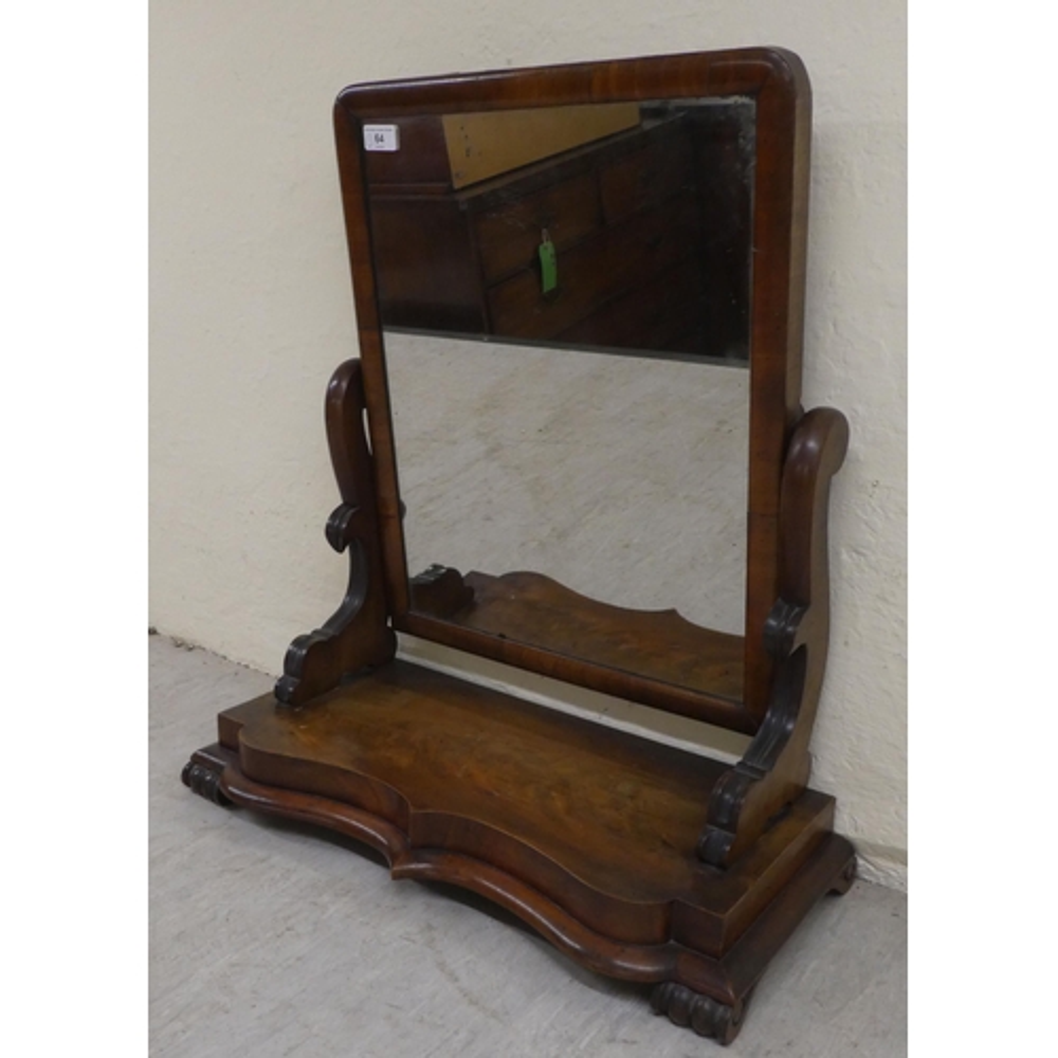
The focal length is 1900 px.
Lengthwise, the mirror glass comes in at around 50 cm.
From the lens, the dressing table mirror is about 174 cm away.
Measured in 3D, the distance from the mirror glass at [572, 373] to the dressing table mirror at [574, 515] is 13 cm.
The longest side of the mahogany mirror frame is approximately 53 cm.
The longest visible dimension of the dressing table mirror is 79 cm.
